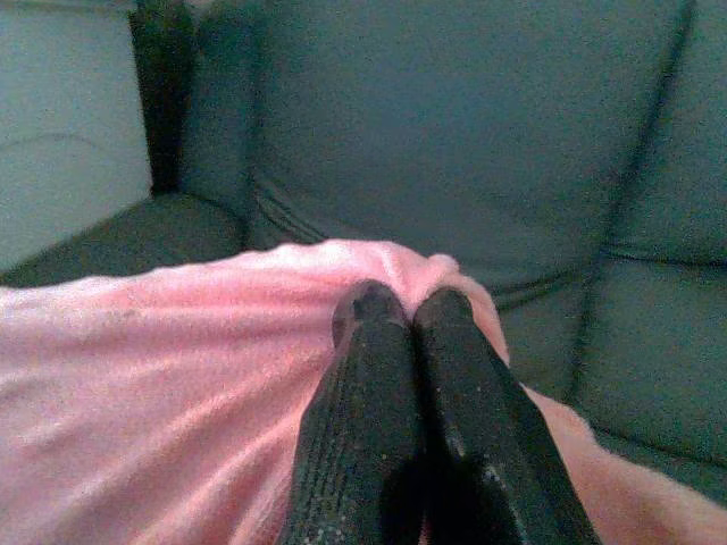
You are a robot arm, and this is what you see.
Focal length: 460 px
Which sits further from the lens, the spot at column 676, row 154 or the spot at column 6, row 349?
spot at column 676, row 154

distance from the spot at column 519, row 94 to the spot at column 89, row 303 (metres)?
0.529

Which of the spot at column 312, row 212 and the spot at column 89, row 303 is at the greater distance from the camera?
spot at column 312, row 212

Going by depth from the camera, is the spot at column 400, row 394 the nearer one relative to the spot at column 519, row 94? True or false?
true

